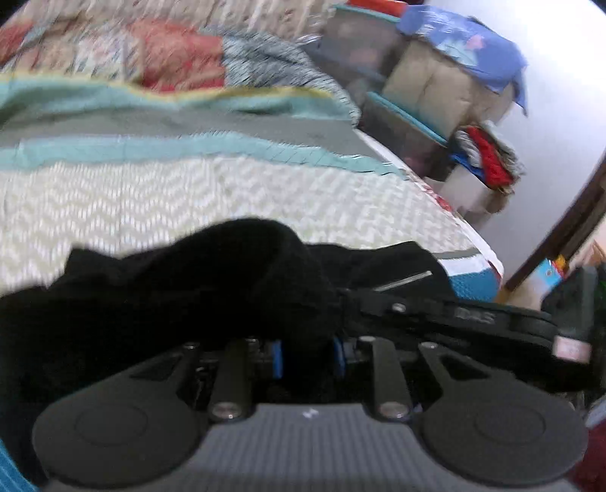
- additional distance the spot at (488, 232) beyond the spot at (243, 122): 1021 mm.
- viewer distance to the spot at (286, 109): 712 mm.
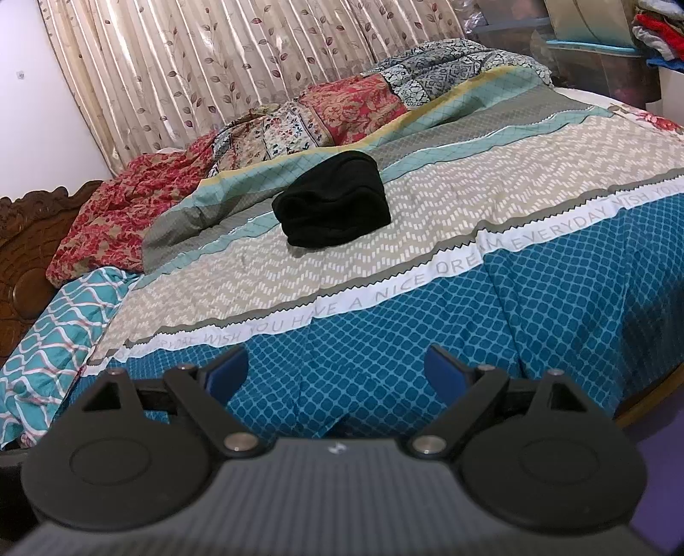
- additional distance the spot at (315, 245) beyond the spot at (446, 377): 401 mm.
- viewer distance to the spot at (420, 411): 234 mm.
